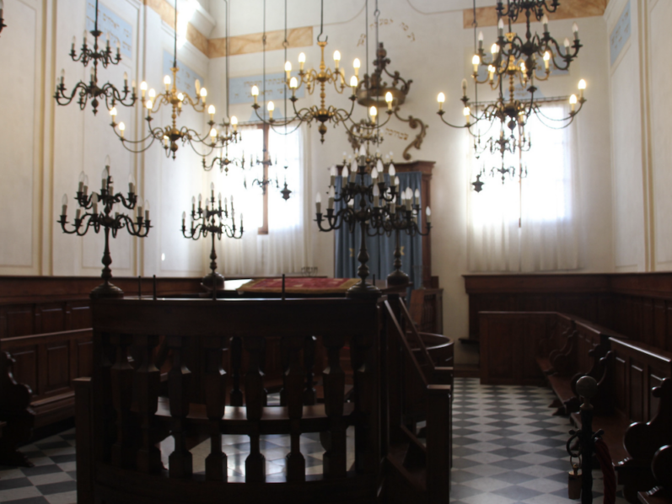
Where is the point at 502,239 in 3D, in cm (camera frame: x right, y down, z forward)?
(289, -21, 977)

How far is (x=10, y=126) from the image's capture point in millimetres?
6566

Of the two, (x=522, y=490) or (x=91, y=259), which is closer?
(x=522, y=490)

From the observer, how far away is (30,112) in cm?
685

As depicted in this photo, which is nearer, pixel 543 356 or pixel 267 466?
pixel 267 466

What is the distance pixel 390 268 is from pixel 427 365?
6033 mm

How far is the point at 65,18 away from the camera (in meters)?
7.41

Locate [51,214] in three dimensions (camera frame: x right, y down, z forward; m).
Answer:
(-3.49, -0.46, 7.05)

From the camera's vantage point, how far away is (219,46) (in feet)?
37.5

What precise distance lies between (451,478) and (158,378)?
2349 millimetres

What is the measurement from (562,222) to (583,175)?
868 millimetres

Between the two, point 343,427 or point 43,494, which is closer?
point 343,427

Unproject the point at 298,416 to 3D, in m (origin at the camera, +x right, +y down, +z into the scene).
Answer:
(-0.15, 0.64, 2.22)

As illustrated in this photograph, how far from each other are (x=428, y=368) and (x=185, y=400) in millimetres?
2153

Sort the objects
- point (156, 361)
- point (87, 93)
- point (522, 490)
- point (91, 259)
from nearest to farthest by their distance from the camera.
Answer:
1. point (156, 361)
2. point (522, 490)
3. point (87, 93)
4. point (91, 259)

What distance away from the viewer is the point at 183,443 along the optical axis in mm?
2246

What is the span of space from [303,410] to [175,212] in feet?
27.2

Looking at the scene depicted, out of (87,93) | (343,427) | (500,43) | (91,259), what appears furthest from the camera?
(91,259)

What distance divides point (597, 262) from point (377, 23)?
5.82 meters

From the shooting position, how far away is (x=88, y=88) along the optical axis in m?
6.20

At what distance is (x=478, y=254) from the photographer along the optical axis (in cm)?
992

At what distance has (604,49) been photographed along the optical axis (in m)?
9.52

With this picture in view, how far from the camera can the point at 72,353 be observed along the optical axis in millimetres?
5118
